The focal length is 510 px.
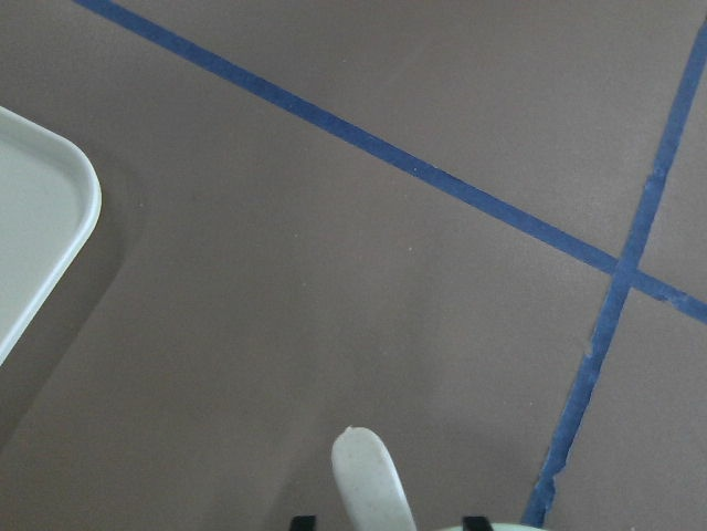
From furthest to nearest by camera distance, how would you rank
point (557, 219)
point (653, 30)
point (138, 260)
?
point (653, 30), point (557, 219), point (138, 260)

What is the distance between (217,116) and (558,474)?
0.230 meters

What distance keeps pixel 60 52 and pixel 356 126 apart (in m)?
0.154

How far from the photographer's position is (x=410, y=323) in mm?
235

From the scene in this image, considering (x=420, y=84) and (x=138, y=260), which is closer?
(x=138, y=260)

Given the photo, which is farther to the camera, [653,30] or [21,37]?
[653,30]

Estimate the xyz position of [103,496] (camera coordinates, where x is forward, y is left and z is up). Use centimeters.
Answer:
(20.5, 10.0, -9.1)

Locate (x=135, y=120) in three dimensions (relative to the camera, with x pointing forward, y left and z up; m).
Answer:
(0.252, 0.107, 0.073)

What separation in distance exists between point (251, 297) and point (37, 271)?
0.094m

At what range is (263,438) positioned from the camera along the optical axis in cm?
21.6

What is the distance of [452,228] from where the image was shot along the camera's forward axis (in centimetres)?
25.0

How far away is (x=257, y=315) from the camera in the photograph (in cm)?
23.0

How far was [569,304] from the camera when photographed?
244mm

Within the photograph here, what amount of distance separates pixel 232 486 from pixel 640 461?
0.177 m

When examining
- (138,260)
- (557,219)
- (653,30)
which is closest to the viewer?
(138,260)

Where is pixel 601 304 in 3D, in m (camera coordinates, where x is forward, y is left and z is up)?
(0.245, -0.118, -0.017)

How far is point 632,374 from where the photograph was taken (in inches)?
9.33

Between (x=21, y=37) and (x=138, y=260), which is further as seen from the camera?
(x=21, y=37)

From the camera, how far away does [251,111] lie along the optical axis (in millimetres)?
259

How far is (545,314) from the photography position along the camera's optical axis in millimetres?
241

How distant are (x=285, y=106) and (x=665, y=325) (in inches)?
8.44

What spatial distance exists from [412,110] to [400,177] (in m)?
0.040

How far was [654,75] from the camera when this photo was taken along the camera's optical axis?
28.7 cm
